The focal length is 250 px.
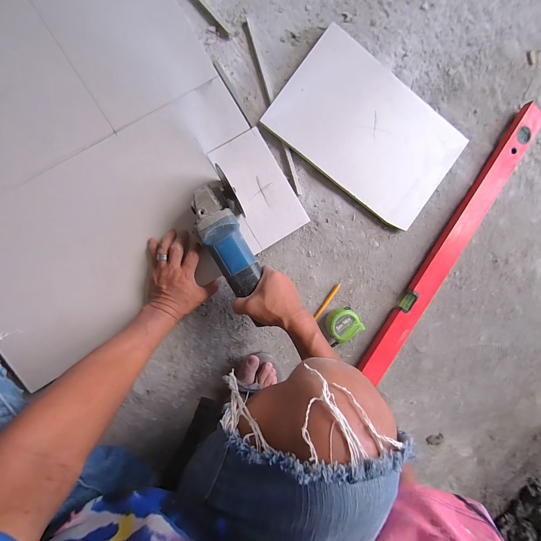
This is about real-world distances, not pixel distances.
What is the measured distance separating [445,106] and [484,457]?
79.0 centimetres

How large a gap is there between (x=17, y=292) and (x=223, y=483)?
1.539 ft

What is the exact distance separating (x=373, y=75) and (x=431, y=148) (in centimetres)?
19.1

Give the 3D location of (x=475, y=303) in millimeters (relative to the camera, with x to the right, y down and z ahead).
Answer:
(458, 74, 561)

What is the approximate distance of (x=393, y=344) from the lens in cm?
53.0

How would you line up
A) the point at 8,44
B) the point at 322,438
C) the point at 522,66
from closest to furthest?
the point at 322,438 → the point at 8,44 → the point at 522,66

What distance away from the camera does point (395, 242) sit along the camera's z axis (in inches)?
21.28

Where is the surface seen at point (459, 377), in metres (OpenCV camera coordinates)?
(0.426, 0.242, 0.567)

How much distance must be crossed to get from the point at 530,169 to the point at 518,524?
797 millimetres

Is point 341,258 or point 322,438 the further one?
point 341,258

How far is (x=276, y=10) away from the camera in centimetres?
49.8

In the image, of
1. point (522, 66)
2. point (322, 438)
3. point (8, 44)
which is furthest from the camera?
point (522, 66)

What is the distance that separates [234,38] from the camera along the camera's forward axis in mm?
494

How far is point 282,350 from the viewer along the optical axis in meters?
0.534

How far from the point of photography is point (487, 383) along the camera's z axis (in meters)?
0.570

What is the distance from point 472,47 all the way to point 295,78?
391mm

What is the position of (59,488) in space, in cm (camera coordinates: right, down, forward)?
(-18.9, 19.5, 22.5)

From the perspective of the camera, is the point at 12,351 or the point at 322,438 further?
the point at 12,351

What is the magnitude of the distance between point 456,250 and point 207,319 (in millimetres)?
540

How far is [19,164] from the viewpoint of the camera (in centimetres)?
42.0

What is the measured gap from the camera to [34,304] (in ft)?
1.426

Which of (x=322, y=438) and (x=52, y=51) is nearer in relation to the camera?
(x=322, y=438)

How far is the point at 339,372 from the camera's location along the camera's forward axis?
0.215m
